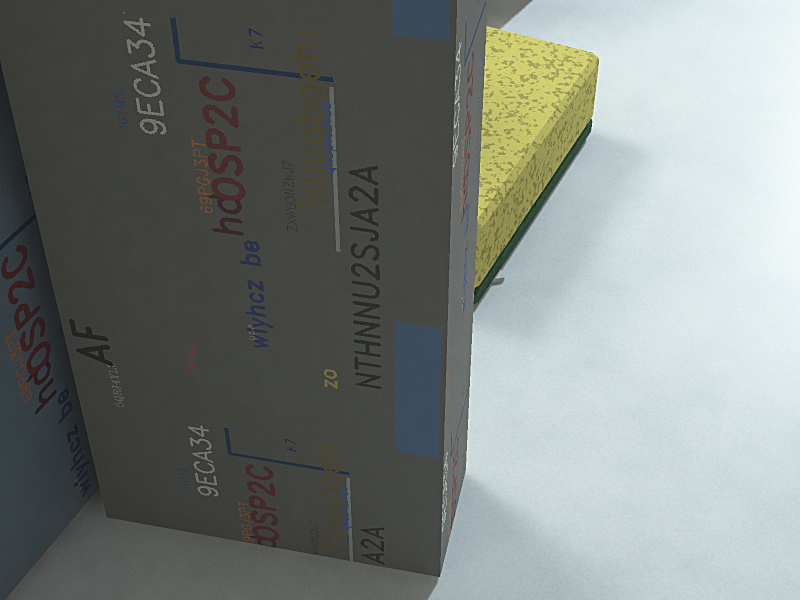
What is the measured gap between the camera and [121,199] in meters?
0.286

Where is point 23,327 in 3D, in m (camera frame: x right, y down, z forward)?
(-0.088, 0.006, 0.315)

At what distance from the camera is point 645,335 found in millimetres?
418

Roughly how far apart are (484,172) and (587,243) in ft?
0.164

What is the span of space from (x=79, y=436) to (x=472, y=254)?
0.116m

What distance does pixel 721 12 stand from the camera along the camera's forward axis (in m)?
0.561

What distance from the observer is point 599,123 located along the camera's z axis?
1.646 feet

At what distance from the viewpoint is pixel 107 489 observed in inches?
14.02

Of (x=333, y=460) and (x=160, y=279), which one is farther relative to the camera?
(x=333, y=460)

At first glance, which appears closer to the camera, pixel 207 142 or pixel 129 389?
pixel 207 142

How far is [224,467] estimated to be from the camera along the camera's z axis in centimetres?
33.9

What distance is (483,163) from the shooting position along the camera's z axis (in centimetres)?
42.6

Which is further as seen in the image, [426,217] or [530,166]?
[530,166]

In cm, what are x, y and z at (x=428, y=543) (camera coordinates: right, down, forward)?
(0.7, 6.1, 34.2)

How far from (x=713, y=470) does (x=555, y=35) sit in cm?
23.1

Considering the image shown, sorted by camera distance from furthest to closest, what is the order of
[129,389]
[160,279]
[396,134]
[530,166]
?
[530,166] → [129,389] → [160,279] → [396,134]

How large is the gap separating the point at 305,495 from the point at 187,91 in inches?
4.68

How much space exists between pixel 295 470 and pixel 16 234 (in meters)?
0.088

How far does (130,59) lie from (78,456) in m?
0.133

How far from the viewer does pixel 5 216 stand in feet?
0.973

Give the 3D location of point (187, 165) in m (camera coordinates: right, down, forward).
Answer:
(-0.043, -0.027, 0.276)

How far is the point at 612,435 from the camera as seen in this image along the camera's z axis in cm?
38.7

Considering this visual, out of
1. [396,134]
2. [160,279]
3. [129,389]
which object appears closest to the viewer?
[396,134]
